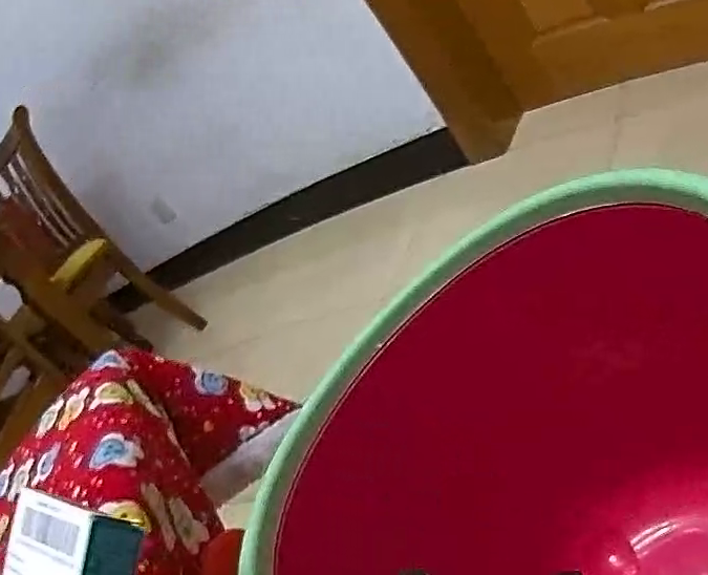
Measured from the camera, the spot at (148, 23) is 6 ft away.
The direct distance between the spot at (235, 83) and the spot at (590, 167) works out to 3 ft.
The spot at (148, 23) and the spot at (184, 470) sit about 5 ft from each other.
Checking the spot at (588, 504) against the spot at (590, 167), the one with less depth is the spot at (588, 504).
The camera sees the spot at (235, 83) at a depth of 6 ft.
Of the spot at (184, 470) and the spot at (21, 370), the one nearer the lens is the spot at (184, 470).
